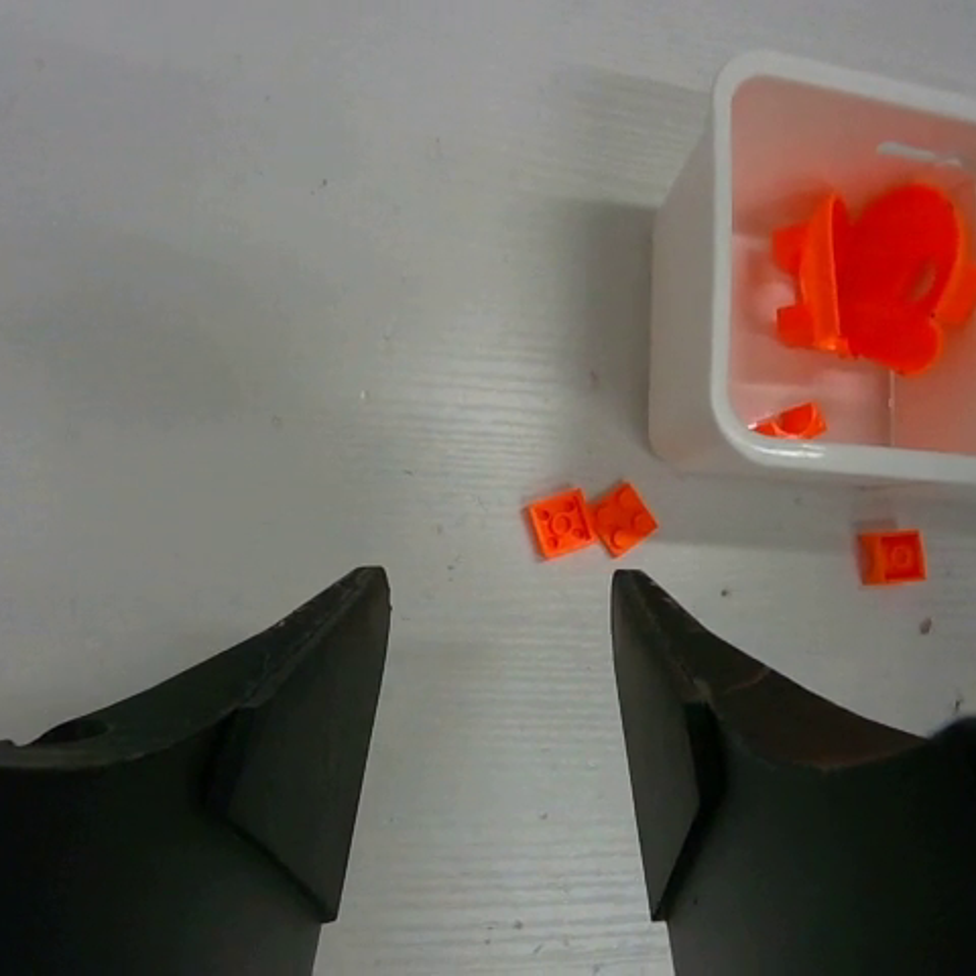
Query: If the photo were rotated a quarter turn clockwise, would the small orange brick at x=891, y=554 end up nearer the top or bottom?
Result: bottom
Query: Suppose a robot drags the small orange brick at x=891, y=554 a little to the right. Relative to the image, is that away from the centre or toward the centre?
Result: away from the centre
